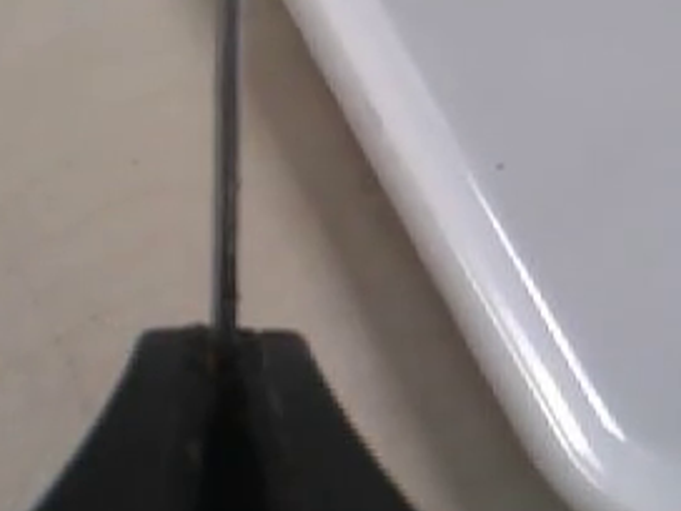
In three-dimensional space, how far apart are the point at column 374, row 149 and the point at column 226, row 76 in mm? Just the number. 34
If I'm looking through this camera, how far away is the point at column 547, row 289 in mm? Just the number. 238
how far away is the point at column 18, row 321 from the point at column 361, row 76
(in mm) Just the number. 81
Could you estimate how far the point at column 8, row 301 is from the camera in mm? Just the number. 234
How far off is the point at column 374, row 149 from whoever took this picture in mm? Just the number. 237
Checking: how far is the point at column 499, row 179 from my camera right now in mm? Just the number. 243
